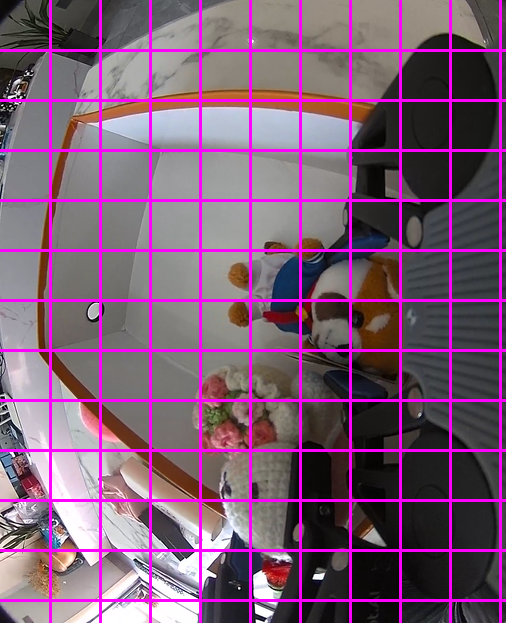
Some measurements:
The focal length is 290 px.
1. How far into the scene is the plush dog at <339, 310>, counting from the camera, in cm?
12.1
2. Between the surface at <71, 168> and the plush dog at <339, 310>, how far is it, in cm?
24.3
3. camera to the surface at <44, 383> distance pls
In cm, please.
116.9
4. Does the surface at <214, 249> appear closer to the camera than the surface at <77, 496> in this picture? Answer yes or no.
yes
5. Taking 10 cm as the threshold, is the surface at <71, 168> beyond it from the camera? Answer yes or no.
yes
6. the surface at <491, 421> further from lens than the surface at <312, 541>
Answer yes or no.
no
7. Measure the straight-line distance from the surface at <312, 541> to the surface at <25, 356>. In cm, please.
151.5
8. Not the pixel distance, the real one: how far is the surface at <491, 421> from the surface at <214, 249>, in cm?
24.0
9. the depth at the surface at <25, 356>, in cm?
105.2
